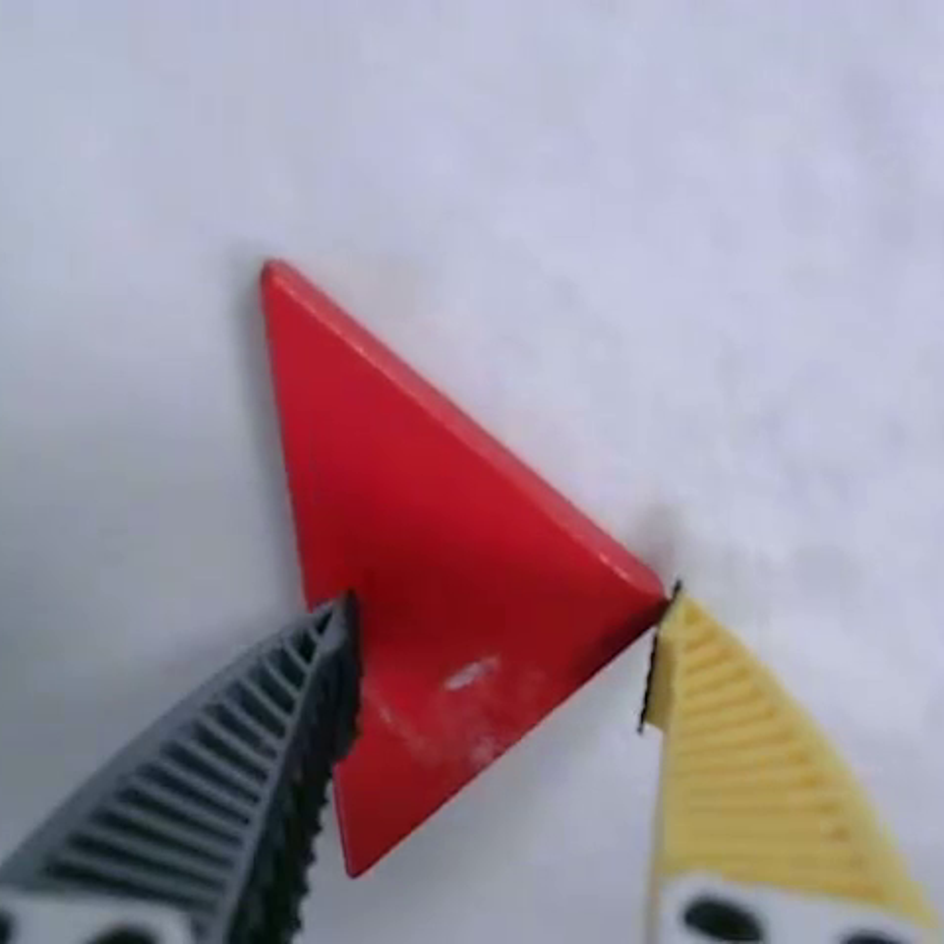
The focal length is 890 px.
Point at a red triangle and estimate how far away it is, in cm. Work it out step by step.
Location: (496, 598)
Edge pixels: (301, 570), (595, 525)
Apparent size = √((595 − 301)² + (570 − 525)²) = 297 px
True size ≈ 4.0 cm
Depth = focal length × true size ÷ apparent size = 890 × 4.0 ÷ 297 = 12.0 cm
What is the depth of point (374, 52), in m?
0.100
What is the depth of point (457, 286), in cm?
10.9
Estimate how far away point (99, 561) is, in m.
0.127
